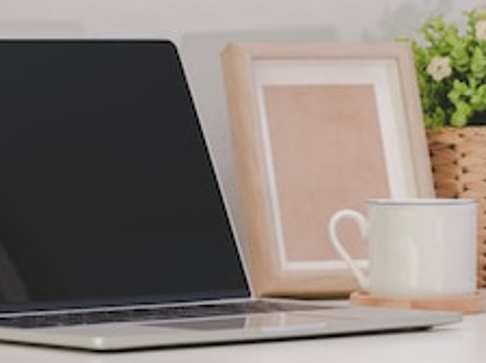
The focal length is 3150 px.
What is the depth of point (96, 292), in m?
2.285
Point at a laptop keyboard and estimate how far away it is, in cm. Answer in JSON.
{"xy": [147, 314], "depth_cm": 224.4}
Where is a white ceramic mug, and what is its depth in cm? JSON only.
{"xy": [413, 247], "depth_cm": 230.9}
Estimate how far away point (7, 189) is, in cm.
228.4
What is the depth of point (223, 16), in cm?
256.4
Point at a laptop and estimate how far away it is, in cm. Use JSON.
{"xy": [59, 199], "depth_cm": 230.2}
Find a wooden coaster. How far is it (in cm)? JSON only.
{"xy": [424, 301], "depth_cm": 229.2}
